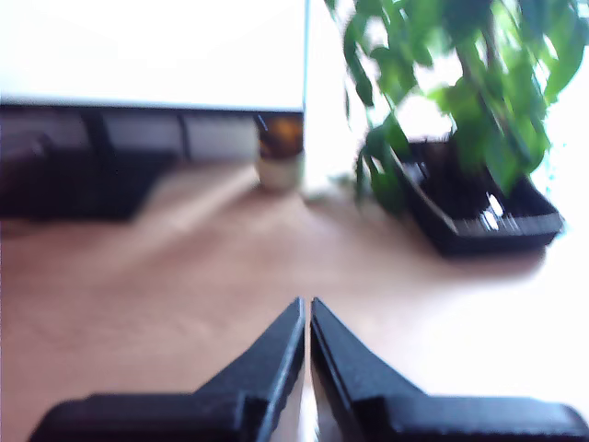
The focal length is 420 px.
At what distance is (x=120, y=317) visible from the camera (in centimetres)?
33.5

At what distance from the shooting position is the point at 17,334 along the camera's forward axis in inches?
12.53

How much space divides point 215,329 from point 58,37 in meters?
0.31

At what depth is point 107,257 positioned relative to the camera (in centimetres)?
39.8

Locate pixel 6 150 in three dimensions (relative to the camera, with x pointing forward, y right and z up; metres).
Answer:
(0.576, -0.405, 0.100)

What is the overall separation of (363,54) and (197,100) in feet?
0.58

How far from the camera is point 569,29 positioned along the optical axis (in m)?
0.35

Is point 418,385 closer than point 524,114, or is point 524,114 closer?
point 418,385

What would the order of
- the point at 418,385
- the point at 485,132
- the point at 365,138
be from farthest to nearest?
the point at 365,138, the point at 485,132, the point at 418,385

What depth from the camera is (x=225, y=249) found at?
0.41m

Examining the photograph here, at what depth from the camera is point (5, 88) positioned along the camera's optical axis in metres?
0.42

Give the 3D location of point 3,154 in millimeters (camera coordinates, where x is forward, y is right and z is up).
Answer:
(566, -403, 94)

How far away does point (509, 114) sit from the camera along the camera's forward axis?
0.39 metres

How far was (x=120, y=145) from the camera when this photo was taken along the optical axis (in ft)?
1.89

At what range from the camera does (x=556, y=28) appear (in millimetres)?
353

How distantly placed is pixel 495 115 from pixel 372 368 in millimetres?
368

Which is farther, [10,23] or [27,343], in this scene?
[10,23]

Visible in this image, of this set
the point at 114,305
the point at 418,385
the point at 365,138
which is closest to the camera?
the point at 418,385

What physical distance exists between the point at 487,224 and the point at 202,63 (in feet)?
1.06

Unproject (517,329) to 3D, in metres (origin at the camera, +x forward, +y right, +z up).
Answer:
(0.330, 0.171, -0.083)

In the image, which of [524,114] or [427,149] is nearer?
[524,114]

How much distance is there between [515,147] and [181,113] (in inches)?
13.19

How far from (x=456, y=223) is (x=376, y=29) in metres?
0.21
